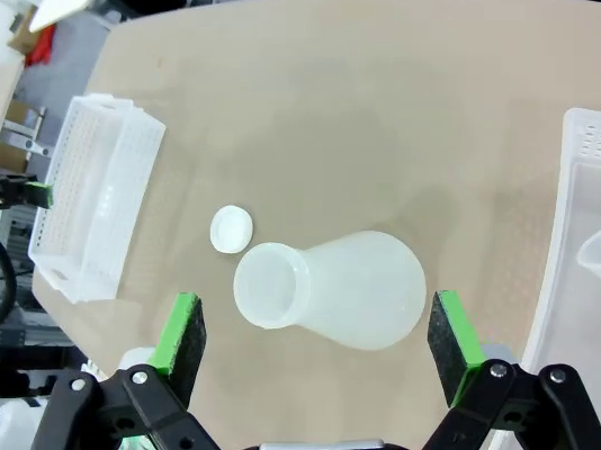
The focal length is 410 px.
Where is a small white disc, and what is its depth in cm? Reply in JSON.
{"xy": [230, 228], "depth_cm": 44.7}
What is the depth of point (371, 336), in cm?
30.0
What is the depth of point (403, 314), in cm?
30.5
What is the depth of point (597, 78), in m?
0.29
